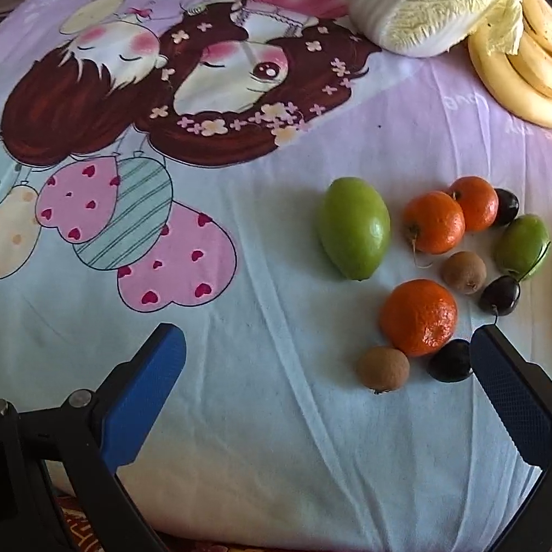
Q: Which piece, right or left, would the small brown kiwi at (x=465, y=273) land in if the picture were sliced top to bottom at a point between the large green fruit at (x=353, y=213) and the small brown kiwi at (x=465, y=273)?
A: right
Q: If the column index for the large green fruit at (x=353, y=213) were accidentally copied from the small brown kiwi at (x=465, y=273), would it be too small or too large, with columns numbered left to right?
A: too large
